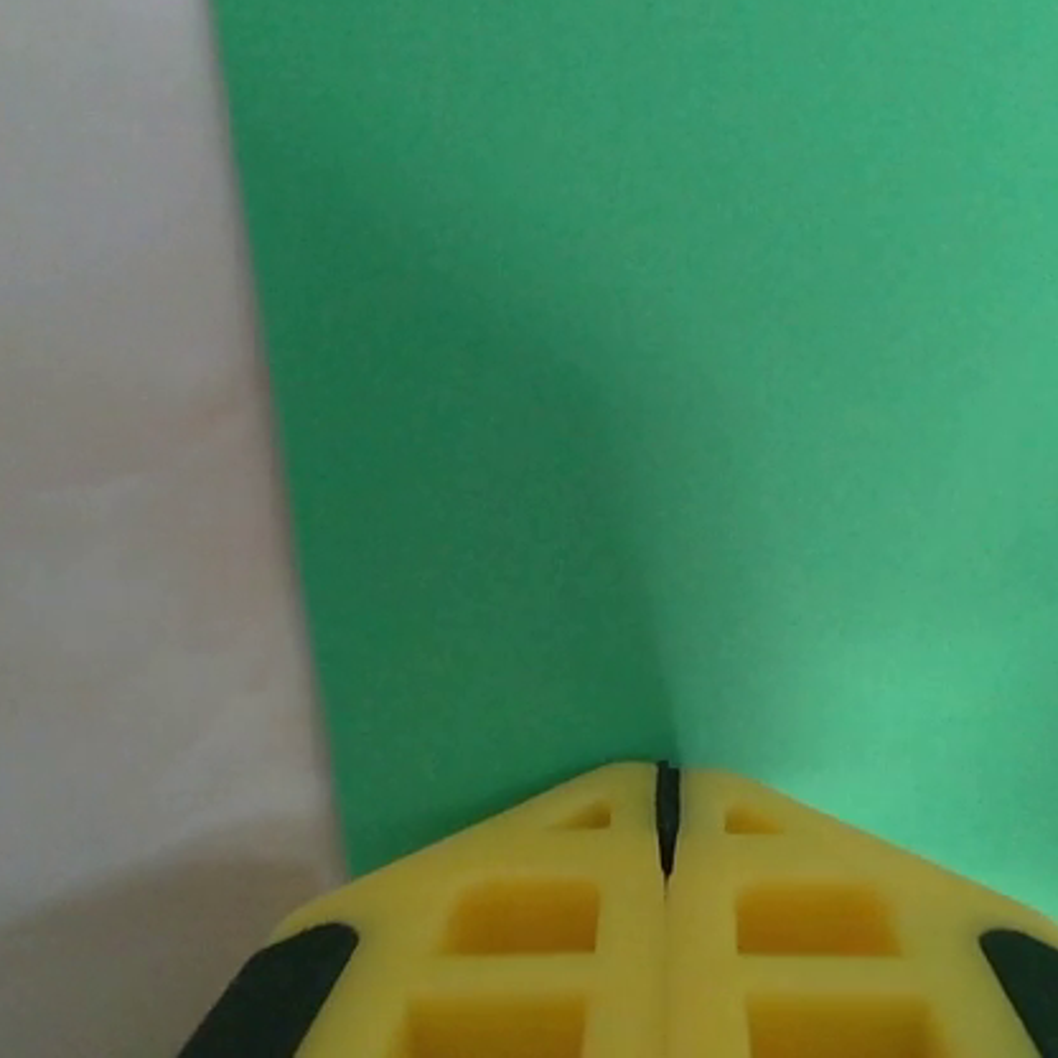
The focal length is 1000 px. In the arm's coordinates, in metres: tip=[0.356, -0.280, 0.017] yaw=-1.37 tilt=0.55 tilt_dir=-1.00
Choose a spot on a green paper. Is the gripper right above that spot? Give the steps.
Green paper: at (728, 347)
Spot straight below the gripper: (657, 809)
Offset right in the picture ~ 0.007 m
Offset up in the picture ~ 0.044 m
Picture right, in the arm's axes = (cos(yaw), sin(yaw)) = (cos(-1.37), sin(-1.37)) = (0.199, -0.980)
Picture up, in the arm's axes = (-sin(yaw), cos(yaw)) = (0.980, 0.199)
Move = offset right * picture right + offset up * picture up = 0.007 * (0.199, -0.980) + 0.044 * (0.980, 0.199) = (0.045, 0.002) m
Target = tip + move = (0.356, -0.280) + (0.045, 0.002) = (0.401, -0.278) m
Distance to move = sqrt(0.045**2 + 0.002**2) = 0.045 m
Lined up (within 0.02 m)? 0.045 >= 0.02, so no
